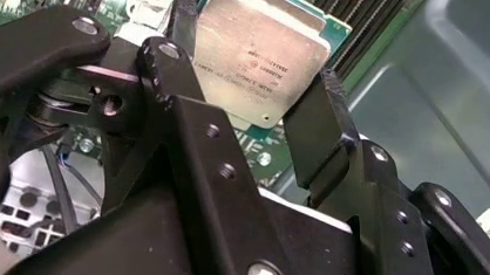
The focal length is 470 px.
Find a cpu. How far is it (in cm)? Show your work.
Pixel: (269, 46)
Edges: (196, 17), (310, 83)
Apparent span = √((310 − 196)² + (83 − 17)²) = 132 px
Physical span ≈ 4.3 cm
Distance from the camera = focal length × physical span ÷ apparent span = 470 × 4.3 ÷ 132 = 15.3 cm
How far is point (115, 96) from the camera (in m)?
0.110
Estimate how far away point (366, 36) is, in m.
0.225
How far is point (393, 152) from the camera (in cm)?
20.3
